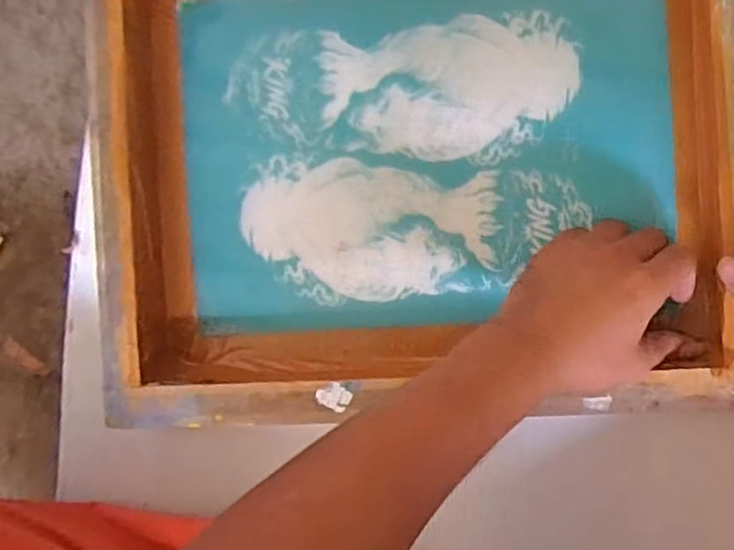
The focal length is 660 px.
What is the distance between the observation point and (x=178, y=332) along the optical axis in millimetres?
533

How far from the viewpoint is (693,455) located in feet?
1.504

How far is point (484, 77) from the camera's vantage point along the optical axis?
462 mm

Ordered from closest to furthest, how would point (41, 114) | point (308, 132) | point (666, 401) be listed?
point (666, 401), point (308, 132), point (41, 114)

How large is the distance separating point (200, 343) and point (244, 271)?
0.064m

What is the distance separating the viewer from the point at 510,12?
0.454 meters

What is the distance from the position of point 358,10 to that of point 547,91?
14.6 cm

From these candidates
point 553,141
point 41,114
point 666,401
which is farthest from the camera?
point 41,114

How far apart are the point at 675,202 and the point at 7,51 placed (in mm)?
575

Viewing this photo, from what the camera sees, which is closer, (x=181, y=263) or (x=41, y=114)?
(x=181, y=263)

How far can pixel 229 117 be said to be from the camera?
513 mm

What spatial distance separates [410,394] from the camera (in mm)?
359

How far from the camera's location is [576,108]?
44.7 cm

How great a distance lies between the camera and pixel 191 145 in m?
0.526

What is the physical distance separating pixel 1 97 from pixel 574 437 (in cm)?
56.1

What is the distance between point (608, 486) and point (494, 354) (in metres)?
0.194

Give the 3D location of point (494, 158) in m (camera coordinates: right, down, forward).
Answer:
(0.093, -0.084, 0.466)

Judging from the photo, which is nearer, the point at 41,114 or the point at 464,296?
the point at 464,296

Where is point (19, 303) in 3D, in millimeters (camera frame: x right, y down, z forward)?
(-289, 22, 647)

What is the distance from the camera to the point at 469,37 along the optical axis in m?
0.463

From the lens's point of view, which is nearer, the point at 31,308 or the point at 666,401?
the point at 666,401

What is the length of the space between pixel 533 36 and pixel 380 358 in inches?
10.16

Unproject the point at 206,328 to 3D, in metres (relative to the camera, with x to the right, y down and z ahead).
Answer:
(-0.113, 0.038, 0.528)
